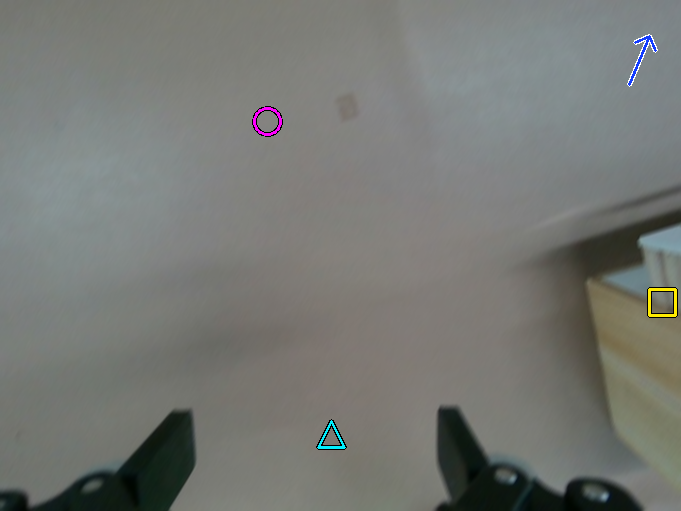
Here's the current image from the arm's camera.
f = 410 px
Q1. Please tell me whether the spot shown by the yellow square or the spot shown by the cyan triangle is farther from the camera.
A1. the spot shown by the cyan triangle

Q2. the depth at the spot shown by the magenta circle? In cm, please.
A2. roughly 52.8 cm

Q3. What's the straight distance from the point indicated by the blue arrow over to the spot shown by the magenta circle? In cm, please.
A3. roughly 48.5 cm

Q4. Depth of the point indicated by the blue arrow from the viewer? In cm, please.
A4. roughly 50.5 cm

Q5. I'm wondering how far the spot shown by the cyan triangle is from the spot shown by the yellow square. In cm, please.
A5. roughly 46.1 cm

